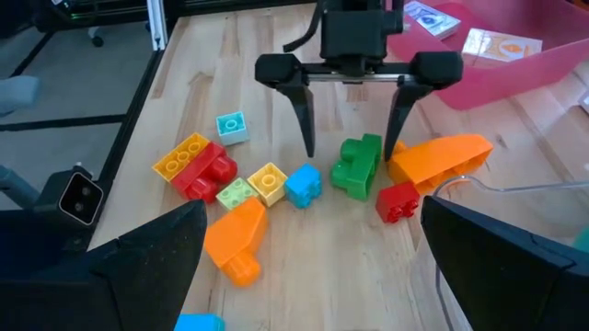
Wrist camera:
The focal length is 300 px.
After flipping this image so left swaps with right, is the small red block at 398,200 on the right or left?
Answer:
left
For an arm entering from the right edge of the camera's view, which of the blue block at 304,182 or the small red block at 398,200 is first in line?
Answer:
the small red block
